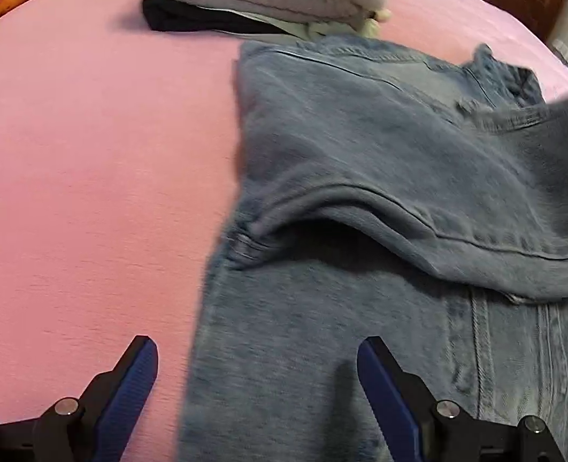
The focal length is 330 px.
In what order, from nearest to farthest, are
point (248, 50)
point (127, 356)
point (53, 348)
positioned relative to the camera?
point (127, 356)
point (53, 348)
point (248, 50)

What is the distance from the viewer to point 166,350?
126 mm

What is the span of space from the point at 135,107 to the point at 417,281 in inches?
8.52

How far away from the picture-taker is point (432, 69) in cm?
30.3

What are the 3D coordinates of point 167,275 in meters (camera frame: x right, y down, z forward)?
(-0.054, 0.021, 0.145)

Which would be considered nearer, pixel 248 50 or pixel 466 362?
pixel 466 362

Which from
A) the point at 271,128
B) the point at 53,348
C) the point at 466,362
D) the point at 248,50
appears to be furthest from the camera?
the point at 248,50

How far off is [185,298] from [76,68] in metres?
0.252

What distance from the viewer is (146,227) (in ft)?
0.517

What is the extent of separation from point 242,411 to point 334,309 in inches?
2.34

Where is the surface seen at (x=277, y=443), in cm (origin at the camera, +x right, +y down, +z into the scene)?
(-0.1, 8.2, 10.9)

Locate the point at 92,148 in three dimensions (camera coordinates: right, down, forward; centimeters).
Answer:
(-12.2, -5.6, 18.2)

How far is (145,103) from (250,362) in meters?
0.193

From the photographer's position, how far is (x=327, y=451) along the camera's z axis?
0.109 meters

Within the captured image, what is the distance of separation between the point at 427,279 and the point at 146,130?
19.3cm

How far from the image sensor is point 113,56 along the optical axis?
249 mm

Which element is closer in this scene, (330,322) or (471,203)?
(330,322)

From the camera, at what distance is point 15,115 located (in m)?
0.193

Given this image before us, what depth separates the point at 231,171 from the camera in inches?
7.39

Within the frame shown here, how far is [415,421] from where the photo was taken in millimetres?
67

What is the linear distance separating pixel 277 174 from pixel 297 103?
0.075 m

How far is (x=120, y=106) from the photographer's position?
8.18 inches
